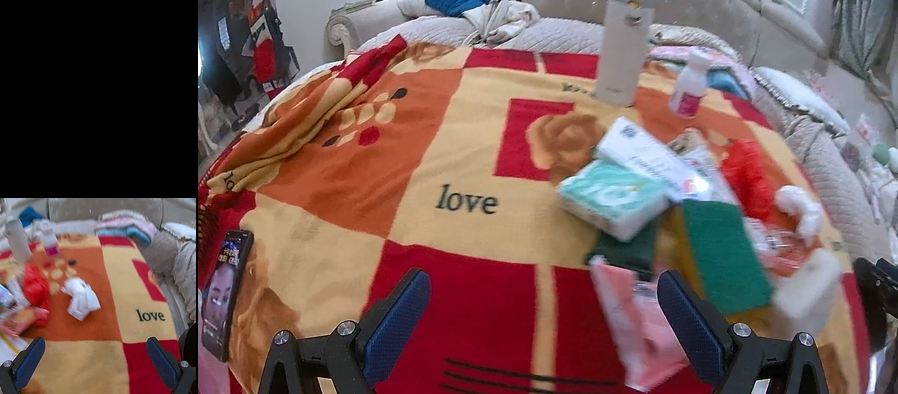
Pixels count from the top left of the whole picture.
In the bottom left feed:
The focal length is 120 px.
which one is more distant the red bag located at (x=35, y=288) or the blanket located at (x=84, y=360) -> The red bag is farther.
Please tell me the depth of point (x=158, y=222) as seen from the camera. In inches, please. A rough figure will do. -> The camera is 48 in from point (x=158, y=222).
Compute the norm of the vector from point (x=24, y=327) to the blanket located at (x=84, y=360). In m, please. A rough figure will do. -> 0.11 m
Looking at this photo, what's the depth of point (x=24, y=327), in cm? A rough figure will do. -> The depth is 16 cm.
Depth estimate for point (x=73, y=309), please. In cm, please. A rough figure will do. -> Close to 19 cm.
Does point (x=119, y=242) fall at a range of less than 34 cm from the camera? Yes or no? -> No
